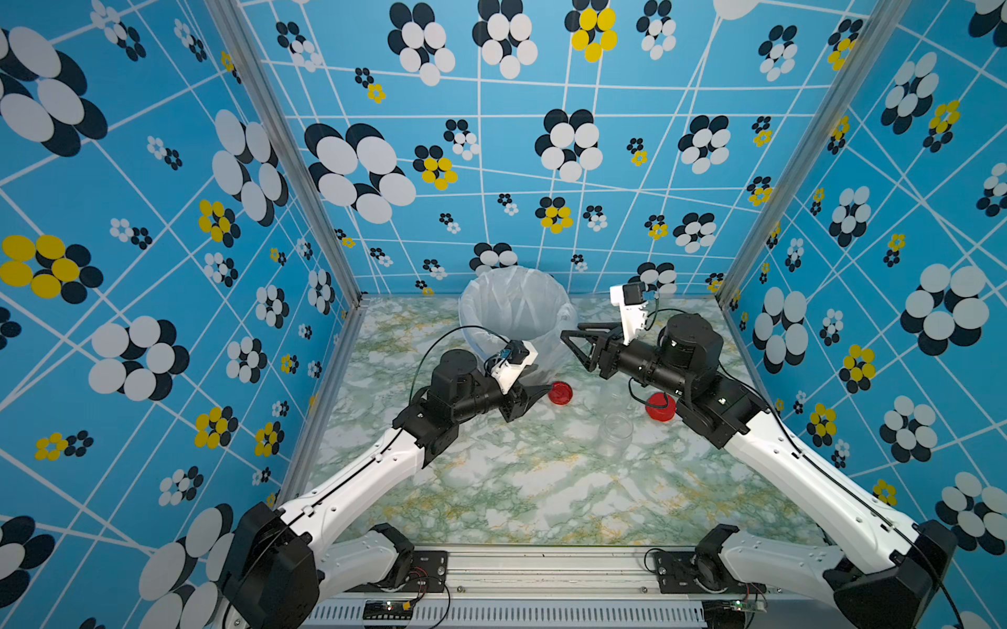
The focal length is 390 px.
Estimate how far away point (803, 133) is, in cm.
87.6
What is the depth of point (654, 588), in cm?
73.7
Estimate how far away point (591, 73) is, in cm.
79.8
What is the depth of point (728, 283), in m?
1.199
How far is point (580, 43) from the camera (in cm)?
75.7
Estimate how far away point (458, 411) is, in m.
0.622
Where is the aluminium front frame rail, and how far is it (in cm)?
(484, 588), 74.1 cm
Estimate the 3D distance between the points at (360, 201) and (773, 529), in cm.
122.0
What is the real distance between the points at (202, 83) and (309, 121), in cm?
22.2
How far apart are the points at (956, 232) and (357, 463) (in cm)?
95.7
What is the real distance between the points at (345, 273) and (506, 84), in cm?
70.4
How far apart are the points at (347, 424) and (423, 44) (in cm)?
85.5
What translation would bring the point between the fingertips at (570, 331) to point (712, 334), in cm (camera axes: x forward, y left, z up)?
-16.5, -15.9, -0.3
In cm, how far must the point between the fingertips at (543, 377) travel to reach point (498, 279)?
29.1
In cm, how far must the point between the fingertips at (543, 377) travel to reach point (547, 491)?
29.5
